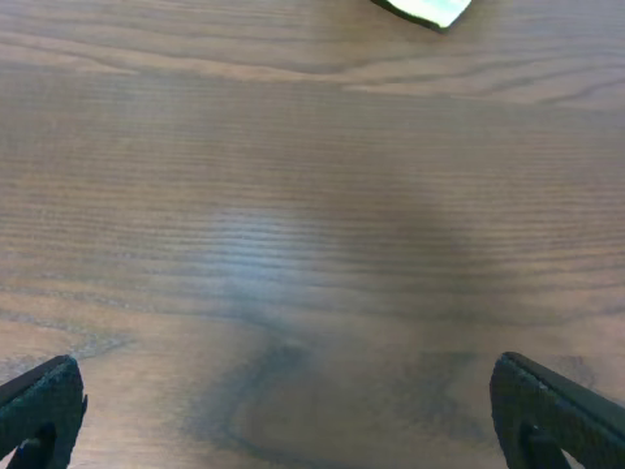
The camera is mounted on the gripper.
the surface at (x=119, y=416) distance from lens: 167 mm
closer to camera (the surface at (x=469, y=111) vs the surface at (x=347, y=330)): the surface at (x=347, y=330)
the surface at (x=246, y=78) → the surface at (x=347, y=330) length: 182 mm
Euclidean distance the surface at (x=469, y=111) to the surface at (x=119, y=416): 276 mm
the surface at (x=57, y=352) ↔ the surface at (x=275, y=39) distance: 250 mm
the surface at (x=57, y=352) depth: 175 mm
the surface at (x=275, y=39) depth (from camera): 308 mm
